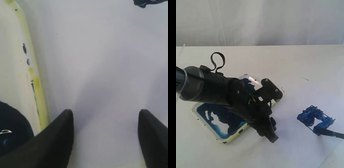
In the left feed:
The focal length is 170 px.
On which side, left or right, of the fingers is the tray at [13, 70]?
Left.
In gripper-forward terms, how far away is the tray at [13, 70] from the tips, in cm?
2.7 centimetres.
